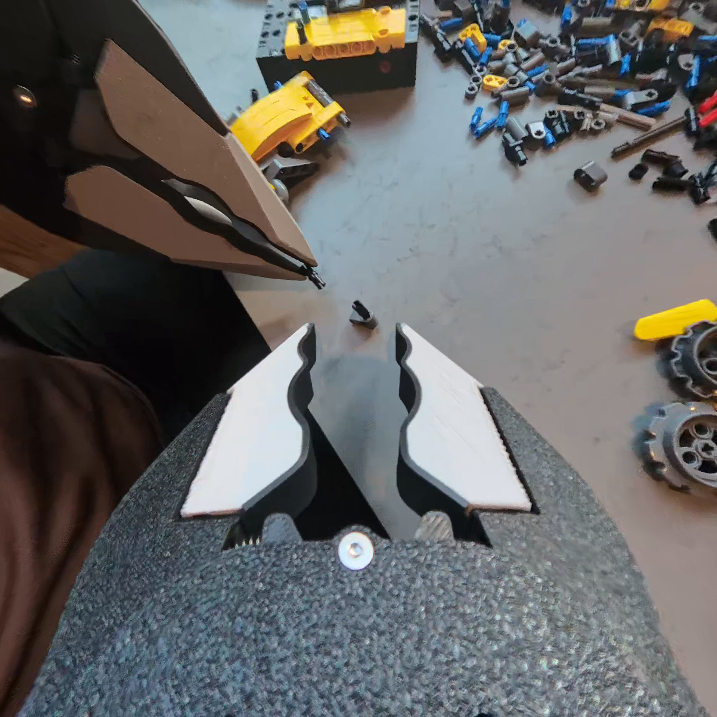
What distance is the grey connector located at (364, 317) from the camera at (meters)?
Somewhere near 0.162 m.

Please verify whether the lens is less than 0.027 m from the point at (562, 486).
No

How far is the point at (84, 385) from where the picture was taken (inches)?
10.3 in, roughly.

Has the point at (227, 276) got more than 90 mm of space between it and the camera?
Yes

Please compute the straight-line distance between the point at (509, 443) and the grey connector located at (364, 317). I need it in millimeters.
Around 102 mm, point to point.

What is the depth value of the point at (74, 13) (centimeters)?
Depth: 9.5 cm.

